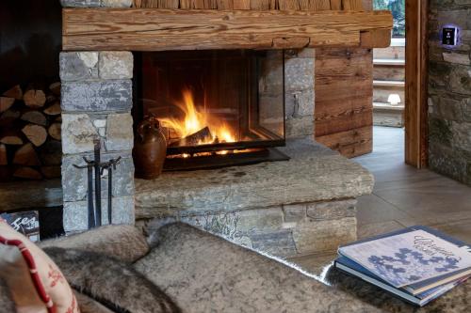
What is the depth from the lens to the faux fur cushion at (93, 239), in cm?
156.9
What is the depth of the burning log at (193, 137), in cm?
346.7
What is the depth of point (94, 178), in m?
2.760
